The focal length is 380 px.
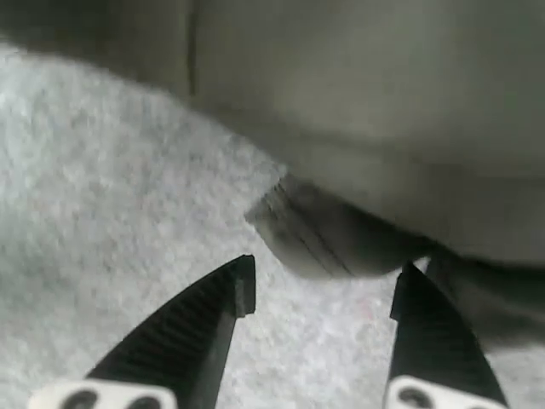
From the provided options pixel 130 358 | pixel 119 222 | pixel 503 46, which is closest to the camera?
pixel 130 358

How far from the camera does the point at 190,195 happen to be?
0.152 meters

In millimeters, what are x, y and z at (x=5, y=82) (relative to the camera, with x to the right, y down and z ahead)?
(-98, -44, 137)

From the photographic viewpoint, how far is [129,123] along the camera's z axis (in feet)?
0.466

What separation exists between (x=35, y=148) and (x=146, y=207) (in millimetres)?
46

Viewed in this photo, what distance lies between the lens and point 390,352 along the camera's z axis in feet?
0.593

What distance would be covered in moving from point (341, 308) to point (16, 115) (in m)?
0.151

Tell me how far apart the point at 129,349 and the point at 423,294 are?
0.080 m

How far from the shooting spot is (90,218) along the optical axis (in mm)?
155

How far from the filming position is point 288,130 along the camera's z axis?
14.4 centimetres

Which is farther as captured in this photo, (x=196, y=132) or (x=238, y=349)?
(x=238, y=349)

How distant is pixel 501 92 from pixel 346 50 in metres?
0.057

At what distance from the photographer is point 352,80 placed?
138 mm

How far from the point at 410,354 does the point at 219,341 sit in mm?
47

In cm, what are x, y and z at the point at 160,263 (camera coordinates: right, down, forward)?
(-5.1, 2.5, 16.3)

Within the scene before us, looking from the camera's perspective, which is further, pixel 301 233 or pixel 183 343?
pixel 301 233

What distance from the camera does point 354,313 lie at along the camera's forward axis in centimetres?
17.3

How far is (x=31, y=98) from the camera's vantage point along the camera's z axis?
0.455 ft

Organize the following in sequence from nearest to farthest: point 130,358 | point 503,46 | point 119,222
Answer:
point 130,358, point 503,46, point 119,222

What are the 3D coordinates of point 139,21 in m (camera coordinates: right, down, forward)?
(-0.047, -0.061, 0.128)

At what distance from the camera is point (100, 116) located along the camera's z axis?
0.141m

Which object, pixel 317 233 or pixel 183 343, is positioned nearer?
pixel 183 343

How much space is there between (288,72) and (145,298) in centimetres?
11.3
